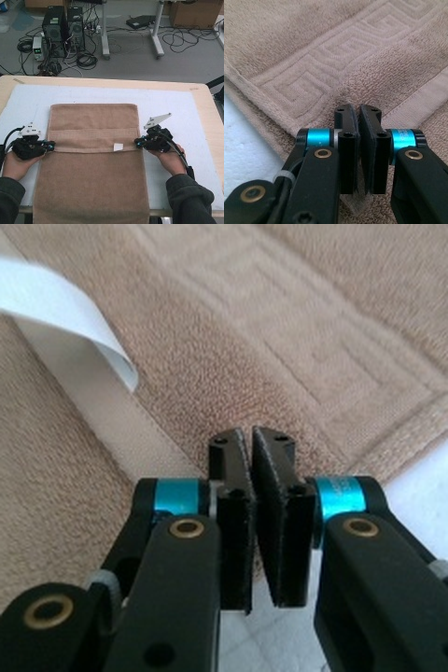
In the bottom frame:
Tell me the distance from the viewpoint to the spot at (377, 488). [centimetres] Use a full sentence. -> The camera sees the spot at (377, 488) at a depth of 8 centimetres.
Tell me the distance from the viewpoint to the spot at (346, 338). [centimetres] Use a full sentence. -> The camera sees the spot at (346, 338) at a depth of 14 centimetres.
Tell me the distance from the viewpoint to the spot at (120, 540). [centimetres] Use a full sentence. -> The camera sees the spot at (120, 540) at a depth of 7 centimetres.
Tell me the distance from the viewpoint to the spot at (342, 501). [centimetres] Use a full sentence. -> The camera sees the spot at (342, 501) at a depth of 8 centimetres.
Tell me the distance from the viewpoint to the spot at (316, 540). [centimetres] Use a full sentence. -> The camera sees the spot at (316, 540) at a depth of 8 centimetres.
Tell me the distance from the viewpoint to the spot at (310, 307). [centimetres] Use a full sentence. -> The camera sees the spot at (310, 307) at a depth of 15 centimetres.
